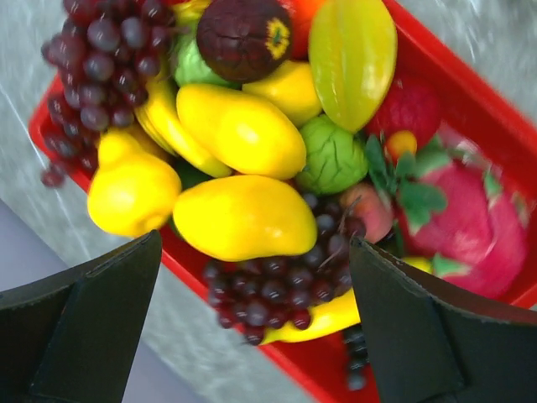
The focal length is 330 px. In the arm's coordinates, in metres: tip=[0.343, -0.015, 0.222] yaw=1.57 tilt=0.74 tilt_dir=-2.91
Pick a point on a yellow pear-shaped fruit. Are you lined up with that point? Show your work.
Yellow pear-shaped fruit: pixel (289, 87)
Where the gripper would land if lowered straight down: (281, 213)
Offset right in the image ≈ -0.006 m (as if seen from straight overhead; perspective puts the point's pixel right of the landing spot)
Offset up in the image ≈ 0.091 m
Image right, in the arm's axes = (cos(yaw), sin(yaw)) = (cos(1.57), sin(1.57)) = (0.001, 1.000)
Image up, in the arm's axes = (-sin(yaw), cos(yaw)) = (-1.000, 0.001)
Move = offset right · image right + offset up · image up = -0.006 · (0.001, 1.000) + 0.091 · (-1.000, 0.001) = (-0.091, -0.006) m
Target = tip + move = (0.343, -0.015) + (-0.091, -0.006) = (0.252, -0.021) m
Length of the move = √((-0.091)² + (-0.006)²) = 0.091 m
Lined up (within 0.02 m)? 0.091 ≥ 0.02, so no
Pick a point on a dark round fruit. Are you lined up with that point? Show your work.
Dark round fruit: pixel (236, 29)
Where the gripper would land if lowered straight down: (281, 213)
Offset right in the image ≈ -0.033 m
Offset up in the image ≈ 0.118 m
Image right, in the arm's axes = (cos(yaw), sin(yaw)) = (cos(1.57), sin(1.57)) = (0.001, 1.000)
Image up, in the arm's axes = (-sin(yaw), cos(yaw)) = (-1.000, 0.001)
Move = offset right · image right + offset up · image up = -0.033 · (0.001, 1.000) + 0.118 · (-1.000, 0.001) = (-0.118, -0.033) m
Target = tip + move = (0.343, -0.015) + (-0.118, -0.033) = (0.225, -0.048) m
Length of the move = √((-0.118)² + (-0.033)²) = 0.123 m
Lined up (within 0.02 m)? 0.123 ≥ 0.02, so no
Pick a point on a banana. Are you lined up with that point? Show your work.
Banana: pixel (157, 117)
Where the gripper would land if lowered straight down: (281, 213)
Offset right in the image ≈ -0.123 m
Offset up in the image ≈ 0.069 m
Image right, in the arm's axes = (cos(yaw), sin(yaw)) = (cos(1.57), sin(1.57)) = (0.001, 1.000)
Image up, in the arm's axes = (-sin(yaw), cos(yaw)) = (-1.000, 0.001)
Move = offset right · image right + offset up · image up = -0.123 · (0.001, 1.000) + 0.069 · (-1.000, 0.001) = (-0.069, -0.123) m
Target = tip + move = (0.343, -0.015) + (-0.069, -0.123) = (0.274, -0.138) m
Length of the move = √((-0.069)² + (-0.123)²) = 0.141 m
Lined up (within 0.02 m)? 0.141 ≥ 0.02, so no
